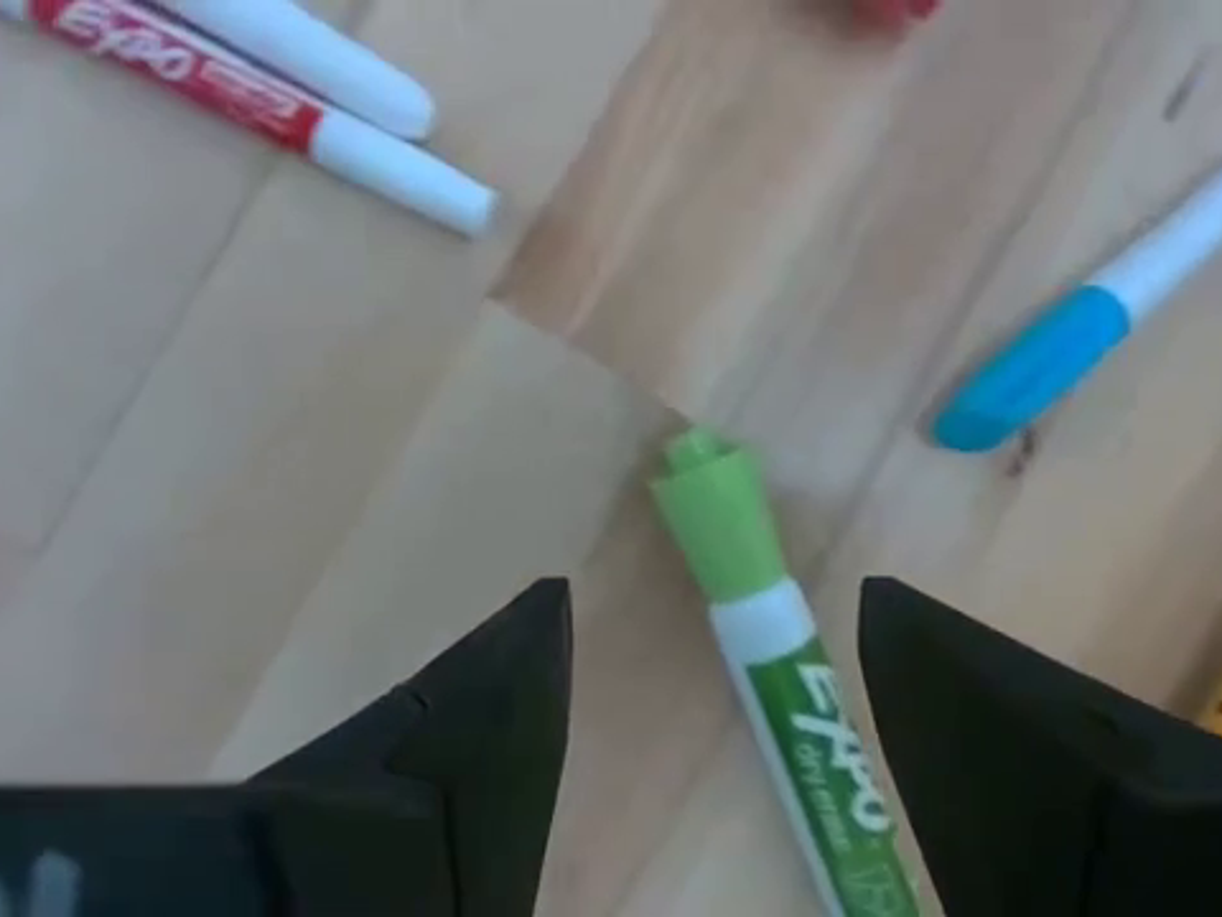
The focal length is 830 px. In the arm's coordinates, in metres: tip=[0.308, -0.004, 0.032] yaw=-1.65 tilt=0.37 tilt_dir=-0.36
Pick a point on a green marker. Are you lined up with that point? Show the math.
Green marker: at (767, 640)
Going straight down, the gripper lands at: (677, 569)
Gap right in the picture ≈ 0.015 m
Gap up in the picture ≈ -0.011 m
Picture right, in the arm's axes = (cos(yaw), sin(yaw)) = (cos(-1.65), sin(-1.65)) = (-0.079, -0.997)
Picture up, in the arm's axes = (-sin(yaw), cos(yaw)) = (0.997, -0.079)
Move = gap right × picture right + gap up × picture up = 0.015 × (-0.079, -0.997) + (-0.011) × (0.997, -0.079) = (-0.012, -0.014) m
New position = tip + move = (0.308, -0.004) + (-0.012, -0.014) = (0.296, -0.018) m
Distance to move = √((-0.012)² + (-0.014)²) = 0.018 m
Lined up (within 0.02 m)? 0.018 < 0.02, so yes
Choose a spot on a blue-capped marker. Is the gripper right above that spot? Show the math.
Blue-capped marker: at (1106, 294)
Going straight down, the gripper lands at: (677, 569)
Gap right in the picture ≈ 0.078 m
Gap up in the picture ≈ 0.049 m
Picture right, in the arm's axes = (cos(yaw), sin(yaw)) = (cos(-1.65), sin(-1.65)) = (-0.079, -0.997)
Picture up, in the arm's axes = (-sin(yaw), cos(yaw)) = (0.997, -0.079)
Move = gap right × picture right + gap up × picture up = 0.078 × (-0.079, -0.997) + 0.049 × (0.997, -0.079) = (0.043, -0.082) m
New position = tip + move = (0.308, -0.004) + (0.043, -0.082) = (0.351, -0.086) m
Distance to move = √(0.043² + (-0.082)²) = 0.093 m
Lined up (within 0.02 m)? 0.093 ≥ 0.02, so no
